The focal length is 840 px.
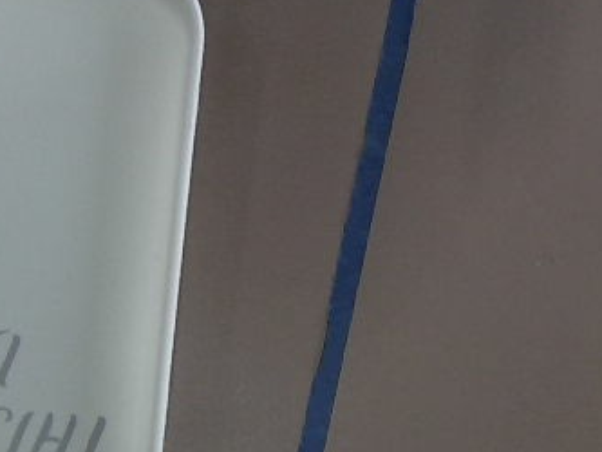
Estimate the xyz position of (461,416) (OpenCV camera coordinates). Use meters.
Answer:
(0.065, 0.077, 0.342)

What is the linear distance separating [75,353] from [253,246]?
81mm

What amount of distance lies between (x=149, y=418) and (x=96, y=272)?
6.1cm

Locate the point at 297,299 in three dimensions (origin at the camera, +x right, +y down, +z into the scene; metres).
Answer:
(-0.001, 0.029, 0.330)

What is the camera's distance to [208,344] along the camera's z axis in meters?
0.330

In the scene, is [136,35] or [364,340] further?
[364,340]

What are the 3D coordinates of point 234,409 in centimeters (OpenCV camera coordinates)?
(-2.7, 7.3, 33.4)

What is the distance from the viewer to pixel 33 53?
310 millimetres

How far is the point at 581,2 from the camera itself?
1.065ft

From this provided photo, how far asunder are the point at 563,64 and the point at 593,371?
12.5cm

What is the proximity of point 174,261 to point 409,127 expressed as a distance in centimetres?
10.5

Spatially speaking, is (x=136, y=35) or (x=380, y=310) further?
(x=380, y=310)

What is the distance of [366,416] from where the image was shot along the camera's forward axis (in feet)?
1.111

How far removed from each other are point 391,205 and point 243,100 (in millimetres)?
71

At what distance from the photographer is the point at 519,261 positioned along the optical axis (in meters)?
0.335

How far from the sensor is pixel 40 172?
316 millimetres

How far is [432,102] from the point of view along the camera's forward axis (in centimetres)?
32.5

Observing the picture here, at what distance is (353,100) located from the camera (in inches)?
12.70

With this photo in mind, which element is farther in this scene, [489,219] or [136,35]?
[489,219]

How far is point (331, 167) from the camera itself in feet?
1.066

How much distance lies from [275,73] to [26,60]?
93mm
